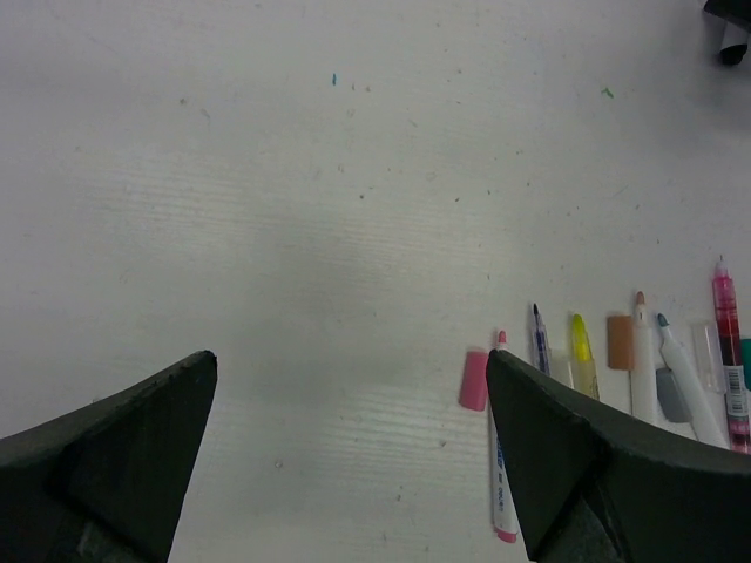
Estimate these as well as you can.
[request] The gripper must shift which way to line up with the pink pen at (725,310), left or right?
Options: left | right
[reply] right
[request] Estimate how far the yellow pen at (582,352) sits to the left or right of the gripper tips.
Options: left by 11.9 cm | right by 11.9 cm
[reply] right by 11.9 cm
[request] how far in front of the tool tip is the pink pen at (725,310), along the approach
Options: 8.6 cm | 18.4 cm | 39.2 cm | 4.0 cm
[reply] 8.6 cm
